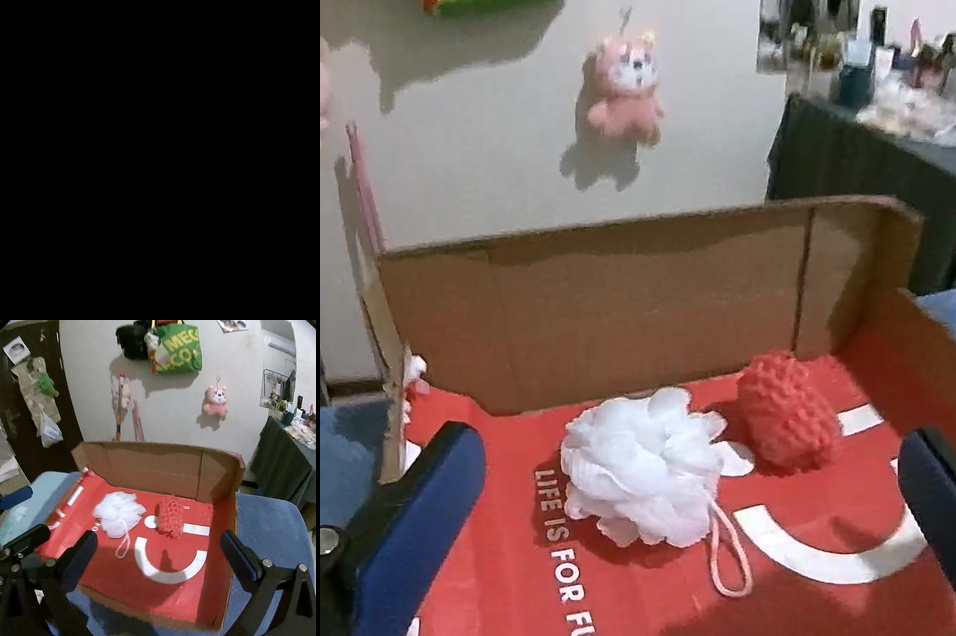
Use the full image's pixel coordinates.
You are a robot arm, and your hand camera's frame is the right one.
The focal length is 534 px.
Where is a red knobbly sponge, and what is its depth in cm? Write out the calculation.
Location: (786, 413)
Opposite edges: (748, 424), (825, 399)
Size in the image = √((825 − 748)² + (424 − 399)²) = 81 px
Real size ≈ 5.1 cm
Depth = focal length × real size ÷ size in the image = 534 × 5.1 ÷ 81 = 33.6 cm
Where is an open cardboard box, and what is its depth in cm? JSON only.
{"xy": [648, 297], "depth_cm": 34.1}
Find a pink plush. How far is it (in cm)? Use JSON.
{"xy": [625, 85], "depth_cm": 105.6}
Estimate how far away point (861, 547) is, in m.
0.270
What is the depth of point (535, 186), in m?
1.201
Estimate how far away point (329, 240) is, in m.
1.069
